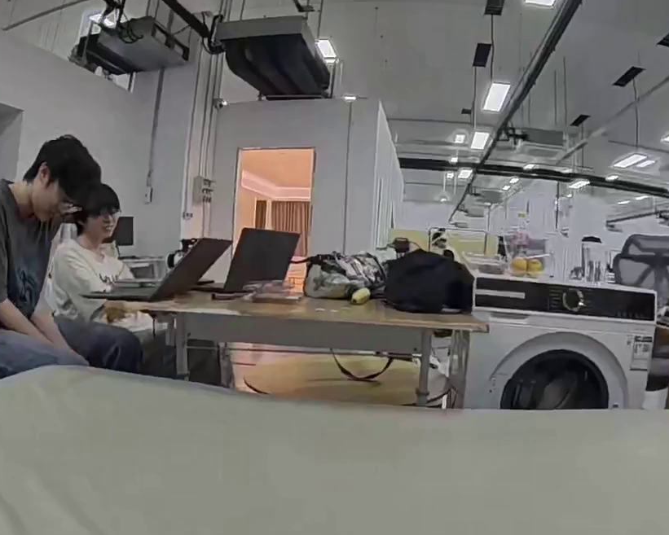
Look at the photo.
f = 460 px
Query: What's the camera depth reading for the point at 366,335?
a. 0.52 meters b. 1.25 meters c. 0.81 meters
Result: b
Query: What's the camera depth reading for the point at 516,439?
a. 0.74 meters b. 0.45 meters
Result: a
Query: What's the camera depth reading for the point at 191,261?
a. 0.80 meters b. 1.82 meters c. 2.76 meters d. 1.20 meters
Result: d
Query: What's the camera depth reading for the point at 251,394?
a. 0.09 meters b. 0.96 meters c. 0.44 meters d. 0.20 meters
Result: b
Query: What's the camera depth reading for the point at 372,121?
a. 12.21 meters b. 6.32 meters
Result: b
